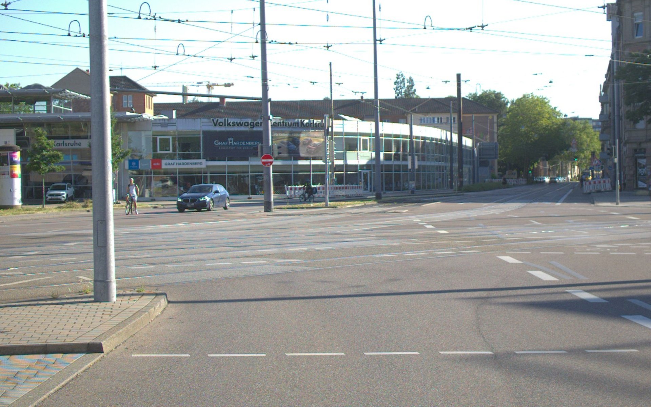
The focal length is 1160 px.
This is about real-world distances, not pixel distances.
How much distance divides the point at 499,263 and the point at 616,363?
1083cm

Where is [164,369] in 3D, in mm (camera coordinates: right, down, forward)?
(-1314, 1403, 9649)

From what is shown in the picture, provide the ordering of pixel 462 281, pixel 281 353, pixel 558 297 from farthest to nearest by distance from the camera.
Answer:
pixel 462 281 > pixel 558 297 > pixel 281 353

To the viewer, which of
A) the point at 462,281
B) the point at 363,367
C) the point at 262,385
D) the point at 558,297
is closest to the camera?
the point at 262,385

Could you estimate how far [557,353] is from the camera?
1085 centimetres

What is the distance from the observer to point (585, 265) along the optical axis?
20.7m

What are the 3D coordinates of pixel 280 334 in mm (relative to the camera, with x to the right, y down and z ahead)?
(-449, 1395, 12086)

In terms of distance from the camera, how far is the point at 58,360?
991cm

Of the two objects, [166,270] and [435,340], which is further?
[166,270]

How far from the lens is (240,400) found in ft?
27.4

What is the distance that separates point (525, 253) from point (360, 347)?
42.6 feet

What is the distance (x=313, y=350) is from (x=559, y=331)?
3.13m

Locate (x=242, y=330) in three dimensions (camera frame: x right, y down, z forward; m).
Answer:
(-0.86, 1.38, 12.34)

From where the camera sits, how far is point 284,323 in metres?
12.9

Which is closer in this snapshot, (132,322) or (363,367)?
(363,367)

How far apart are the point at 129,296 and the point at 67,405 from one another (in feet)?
20.4

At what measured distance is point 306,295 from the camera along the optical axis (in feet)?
51.9

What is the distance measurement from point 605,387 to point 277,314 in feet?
17.6

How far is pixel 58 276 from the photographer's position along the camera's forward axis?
18.8 m

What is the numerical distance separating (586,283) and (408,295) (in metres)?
3.43

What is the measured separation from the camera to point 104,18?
1352 cm

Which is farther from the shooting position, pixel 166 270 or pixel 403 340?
pixel 166 270

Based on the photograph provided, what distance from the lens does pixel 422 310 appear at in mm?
14321
